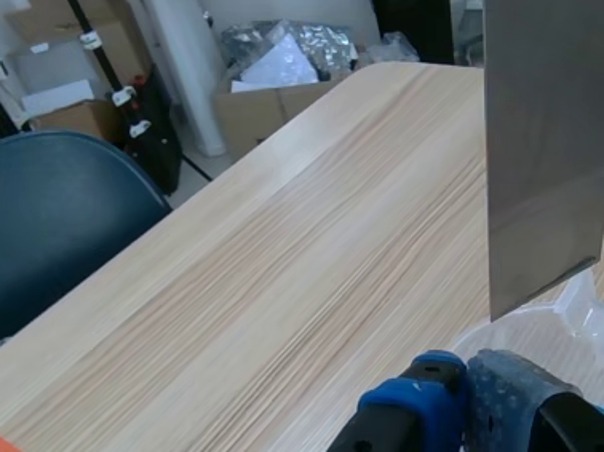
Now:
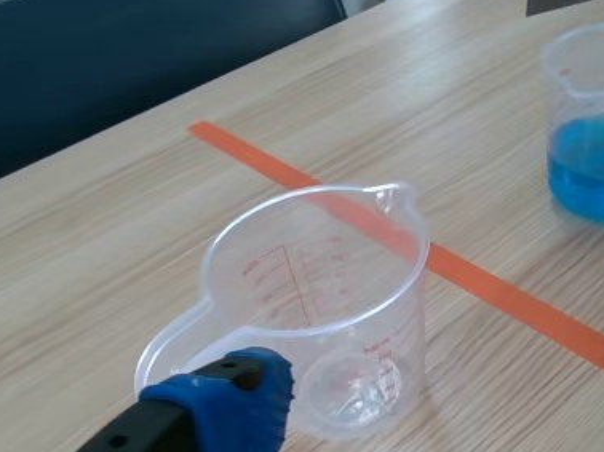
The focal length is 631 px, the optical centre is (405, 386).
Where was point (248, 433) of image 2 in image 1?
on the gripper
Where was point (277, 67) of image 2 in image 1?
[82, 314]
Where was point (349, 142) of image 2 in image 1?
[184, 451]
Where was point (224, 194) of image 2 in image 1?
out of view
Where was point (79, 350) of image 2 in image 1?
out of view
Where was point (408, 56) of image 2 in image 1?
[248, 273]
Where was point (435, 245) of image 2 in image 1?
out of view
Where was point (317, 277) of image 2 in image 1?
out of view
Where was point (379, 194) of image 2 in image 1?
out of view
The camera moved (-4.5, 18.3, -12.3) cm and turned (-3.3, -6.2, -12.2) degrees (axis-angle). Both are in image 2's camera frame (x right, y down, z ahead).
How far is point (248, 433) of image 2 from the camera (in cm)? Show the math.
Match in image 1: it moves with the camera, so can't triangulate
Depth ≈ 11.3 cm
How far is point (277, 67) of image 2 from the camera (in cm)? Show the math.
Match in image 1: (82, 314)
Lens distortion: small
With the camera's turn undone = (82, 314) rotated by (3.3, 6.2, 12.2) degrees = (186, 224)
Disparity in y = 224 − 67 = 157 px
Pixels from centre = 224 − 386 = -162 px
Depth = (focal length × move down − pixels from centre × move ahead) ÷ disparity = (631 × 18.3 − (-162) × (-12.3)) ÷ 157 = (11547.3 − 1992.6) ÷ 157 = 9554.7 ÷ 157 = 60.9 cm
